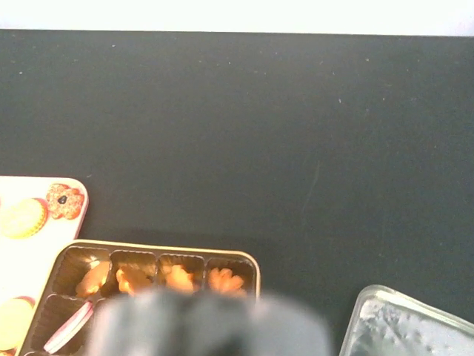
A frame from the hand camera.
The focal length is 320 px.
To reach the brown flower-shaped cookie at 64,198 in this image, which way should the gold tin at 57,304 go vertically?
up
Horizontally speaking, does the gold tin at 57,304 need to move left or right to be in the middle of the image?
right
Which side of the image should the brown flower-shaped cookie move toward to become horizontally centred?
right
